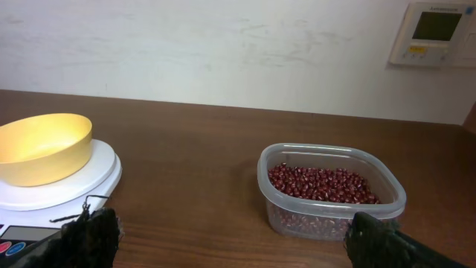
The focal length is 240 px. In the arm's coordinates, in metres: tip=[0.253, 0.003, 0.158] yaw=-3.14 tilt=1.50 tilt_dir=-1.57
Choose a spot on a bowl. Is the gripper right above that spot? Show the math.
Bowl: pixel (45, 141)
Spot straight below the gripper: below the image
Gap right in the image ≈ -0.275 m
Gap up in the image ≈ 0.233 m
Image right, in the arm's axes = (cos(yaw), sin(yaw)) = (cos(-3.14), sin(-3.14)) = (-1.000, -0.002)
Image up, in the arm's axes = (-sin(yaw), cos(yaw)) = (0.002, -1.000)
Move = gap right × image right + gap up × image up = -0.275 × (-1.000, -0.002) + 0.233 × (0.002, -1.000) = (0.275, -0.232) m
Goal = tip + move = (0.253, 0.003) + (0.275, -0.232) = (0.528, -0.229) m
Length of the move = √(0.275² + (-0.232)²) = 0.360 m
Lined up (within 0.02 m)? 0.360 ≥ 0.02, so no
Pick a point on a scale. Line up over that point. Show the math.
Scale: pixel (39, 204)
Spot straight below the gripper: below the image
Gap right in the image ≈ -0.218 m
Gap up in the image ≈ 0.131 m
Image right, in the arm's axes = (cos(yaw), sin(yaw)) = (cos(-3.14), sin(-3.14)) = (-1.000, -0.002)
Image up, in the arm's axes = (-sin(yaw), cos(yaw)) = (0.002, -1.000)
Move = gap right × image right + gap up × image up = -0.218 × (-1.000, -0.002) + 0.131 × (0.002, -1.000) = (0.218, -0.131) m
Goal = tip + move = (0.253, 0.003) + (0.218, -0.131) = (0.471, -0.128) m
Length of the move = √(0.218² + (-0.131)²) = 0.254 m
Lined up before moving (within 0.02 m)? 0.254 ≥ 0.02, so no
